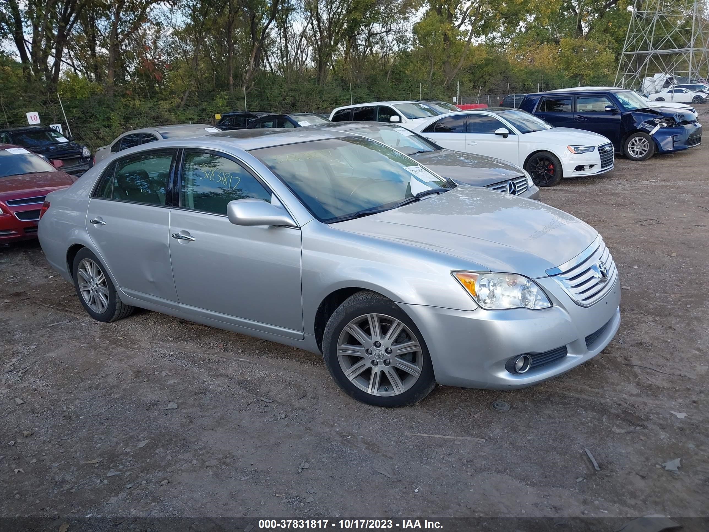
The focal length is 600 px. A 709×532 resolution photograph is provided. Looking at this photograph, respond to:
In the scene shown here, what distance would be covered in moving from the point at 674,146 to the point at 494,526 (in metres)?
13.5

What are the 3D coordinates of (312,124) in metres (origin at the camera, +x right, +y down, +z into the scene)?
(-1.05, -3.54, 14.99)

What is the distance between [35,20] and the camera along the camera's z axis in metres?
19.3

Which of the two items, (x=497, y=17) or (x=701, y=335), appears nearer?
(x=701, y=335)

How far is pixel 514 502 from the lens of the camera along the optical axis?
278 cm

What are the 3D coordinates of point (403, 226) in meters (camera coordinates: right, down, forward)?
(0.31, -0.25, 3.72)

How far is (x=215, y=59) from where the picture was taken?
86.6 feet

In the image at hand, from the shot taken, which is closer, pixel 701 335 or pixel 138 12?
pixel 701 335

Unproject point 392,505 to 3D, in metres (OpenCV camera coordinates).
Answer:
(0.18, 1.12, 2.81)

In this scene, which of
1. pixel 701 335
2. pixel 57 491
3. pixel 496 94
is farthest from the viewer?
pixel 496 94

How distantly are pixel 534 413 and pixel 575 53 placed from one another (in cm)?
4480

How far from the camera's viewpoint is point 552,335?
327cm

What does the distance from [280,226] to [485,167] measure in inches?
203

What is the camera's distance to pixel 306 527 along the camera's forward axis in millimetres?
2725

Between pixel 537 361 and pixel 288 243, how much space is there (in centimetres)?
165

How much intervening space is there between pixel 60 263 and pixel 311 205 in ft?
9.79

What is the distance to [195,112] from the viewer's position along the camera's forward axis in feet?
79.1

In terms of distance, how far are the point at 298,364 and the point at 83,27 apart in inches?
860

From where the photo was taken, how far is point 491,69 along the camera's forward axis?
40.5 meters

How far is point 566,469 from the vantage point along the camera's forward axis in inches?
118

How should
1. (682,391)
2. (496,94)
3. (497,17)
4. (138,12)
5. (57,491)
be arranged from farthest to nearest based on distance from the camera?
1. (496,94)
2. (497,17)
3. (138,12)
4. (682,391)
5. (57,491)

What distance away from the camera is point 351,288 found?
3631 mm

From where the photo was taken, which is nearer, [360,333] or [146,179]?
[360,333]
